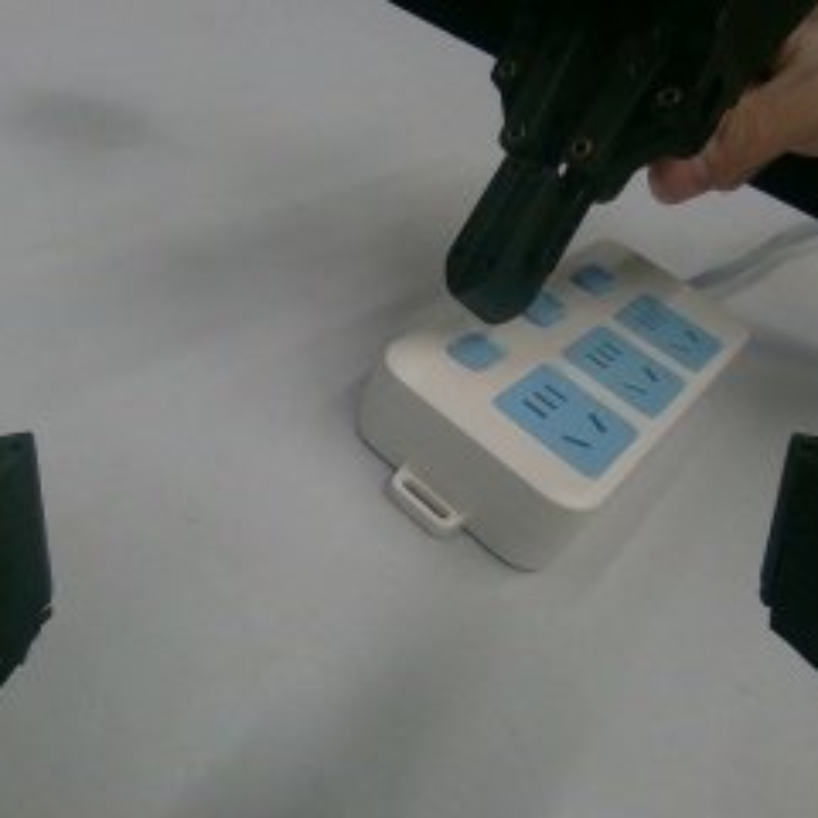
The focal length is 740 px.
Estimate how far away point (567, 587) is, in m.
0.20
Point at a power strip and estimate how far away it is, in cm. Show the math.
Location: (516, 417)
Edges: (451, 311), (634, 470)
Apparent size = sqrt((634 - 451)^2 + (470 - 311)^2) = 242 px
Real size ≈ 7.2 cm
Distance from the camera = focal length * real size / apparent size = 740 * 7.2 / 242 = 22.0 cm
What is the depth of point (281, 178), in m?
0.33
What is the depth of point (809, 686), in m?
0.20
